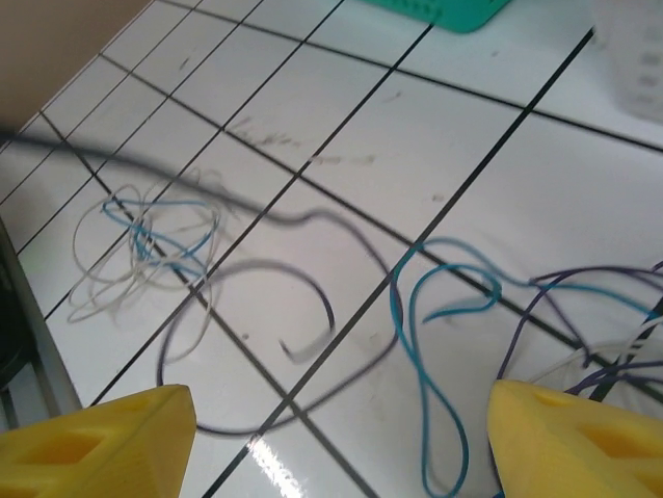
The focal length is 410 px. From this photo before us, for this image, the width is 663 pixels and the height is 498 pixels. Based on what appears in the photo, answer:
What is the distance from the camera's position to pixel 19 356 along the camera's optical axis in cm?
28.9

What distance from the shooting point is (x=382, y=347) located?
195 millimetres

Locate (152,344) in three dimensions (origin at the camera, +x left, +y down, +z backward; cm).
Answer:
(11.1, 5.9, -25.3)

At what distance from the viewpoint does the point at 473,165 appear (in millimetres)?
222

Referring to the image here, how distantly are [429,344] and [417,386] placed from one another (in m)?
0.02

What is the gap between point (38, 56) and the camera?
20.91 inches

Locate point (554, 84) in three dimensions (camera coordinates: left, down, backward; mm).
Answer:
(-123, -90, -225)

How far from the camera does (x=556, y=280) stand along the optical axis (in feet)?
0.58

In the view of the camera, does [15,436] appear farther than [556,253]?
No

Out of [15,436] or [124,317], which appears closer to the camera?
[15,436]

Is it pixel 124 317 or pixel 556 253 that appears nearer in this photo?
pixel 556 253

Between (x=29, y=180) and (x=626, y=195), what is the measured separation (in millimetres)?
510

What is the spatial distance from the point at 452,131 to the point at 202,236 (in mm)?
174

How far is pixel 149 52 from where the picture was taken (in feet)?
1.48

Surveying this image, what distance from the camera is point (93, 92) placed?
0.46 meters

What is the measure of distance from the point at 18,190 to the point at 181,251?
270 mm

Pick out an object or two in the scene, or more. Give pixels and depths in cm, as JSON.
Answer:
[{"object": "dark curl", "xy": [330, 313], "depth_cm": 21.4}]

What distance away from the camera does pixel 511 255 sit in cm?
19.1
